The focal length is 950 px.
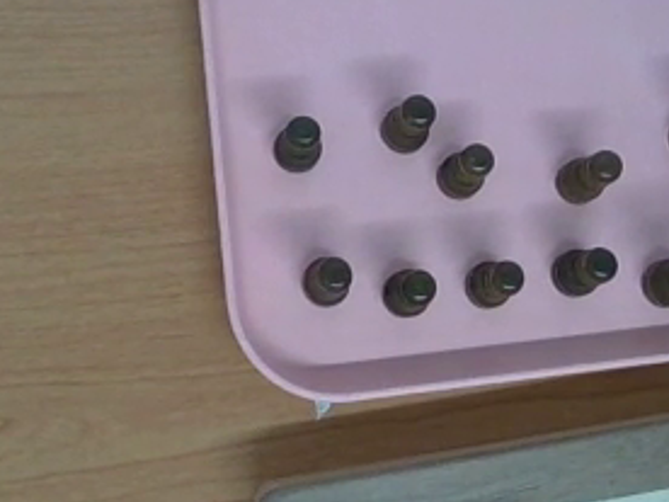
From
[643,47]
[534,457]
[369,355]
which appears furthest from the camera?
[643,47]

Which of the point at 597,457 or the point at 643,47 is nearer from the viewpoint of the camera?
the point at 597,457

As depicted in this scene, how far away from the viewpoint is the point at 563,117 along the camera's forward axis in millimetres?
330

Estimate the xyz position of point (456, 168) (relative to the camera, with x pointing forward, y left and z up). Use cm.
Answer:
(30.5, -4.0, 2.7)

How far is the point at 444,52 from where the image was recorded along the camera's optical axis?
0.33 m

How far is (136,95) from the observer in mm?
311

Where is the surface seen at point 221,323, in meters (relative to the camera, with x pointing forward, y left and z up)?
(0.304, 0.036, -0.023)

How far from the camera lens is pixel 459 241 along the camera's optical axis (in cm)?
31.8

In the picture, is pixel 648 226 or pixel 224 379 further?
pixel 648 226

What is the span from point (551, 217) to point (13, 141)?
179 millimetres

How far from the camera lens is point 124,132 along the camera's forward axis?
309 mm

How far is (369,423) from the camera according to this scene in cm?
30.6

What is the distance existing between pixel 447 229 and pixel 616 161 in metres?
0.06

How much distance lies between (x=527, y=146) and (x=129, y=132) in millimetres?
134

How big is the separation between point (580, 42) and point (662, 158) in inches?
1.99

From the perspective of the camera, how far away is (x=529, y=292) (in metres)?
0.32

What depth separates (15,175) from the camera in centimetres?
30.2

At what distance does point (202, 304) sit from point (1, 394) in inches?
2.63

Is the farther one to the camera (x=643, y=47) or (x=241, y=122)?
(x=643, y=47)

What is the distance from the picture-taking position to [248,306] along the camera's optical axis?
1.000 feet

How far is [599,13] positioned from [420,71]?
0.07 meters

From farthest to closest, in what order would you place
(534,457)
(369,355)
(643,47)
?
(643,47)
(369,355)
(534,457)

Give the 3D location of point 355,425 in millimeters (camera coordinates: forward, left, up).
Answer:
(305, -7, -56)
